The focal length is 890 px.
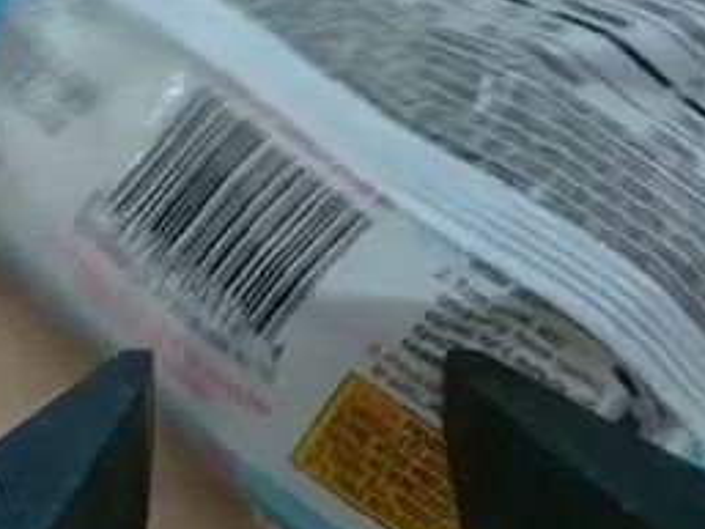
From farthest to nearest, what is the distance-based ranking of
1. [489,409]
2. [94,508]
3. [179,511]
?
[179,511] → [489,409] → [94,508]

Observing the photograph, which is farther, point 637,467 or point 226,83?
point 226,83

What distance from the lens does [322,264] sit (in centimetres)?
10.9

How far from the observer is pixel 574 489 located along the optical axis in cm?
7.8

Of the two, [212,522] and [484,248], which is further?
[212,522]

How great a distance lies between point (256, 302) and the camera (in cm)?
11.1

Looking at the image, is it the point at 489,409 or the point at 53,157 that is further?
the point at 53,157

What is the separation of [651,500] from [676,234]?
4.5cm

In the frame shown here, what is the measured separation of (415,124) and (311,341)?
2.9cm

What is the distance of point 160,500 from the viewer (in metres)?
0.14

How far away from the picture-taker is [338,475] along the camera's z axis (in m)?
0.11

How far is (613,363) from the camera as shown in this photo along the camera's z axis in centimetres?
10.6

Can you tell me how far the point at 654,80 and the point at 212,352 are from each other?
63mm

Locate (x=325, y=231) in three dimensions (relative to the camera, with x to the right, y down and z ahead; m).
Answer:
(-0.004, -0.004, 0.109)

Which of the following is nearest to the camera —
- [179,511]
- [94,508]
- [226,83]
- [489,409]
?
[94,508]

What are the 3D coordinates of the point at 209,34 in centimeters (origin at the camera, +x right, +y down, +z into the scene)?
(-1.9, -3.1, 11.6)

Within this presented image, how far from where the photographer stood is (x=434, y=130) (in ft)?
0.36

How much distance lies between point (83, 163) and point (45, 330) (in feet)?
0.13

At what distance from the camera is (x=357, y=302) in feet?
0.35

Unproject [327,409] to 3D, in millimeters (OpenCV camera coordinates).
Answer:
(-3, 18, 110)

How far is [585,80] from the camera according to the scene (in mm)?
112
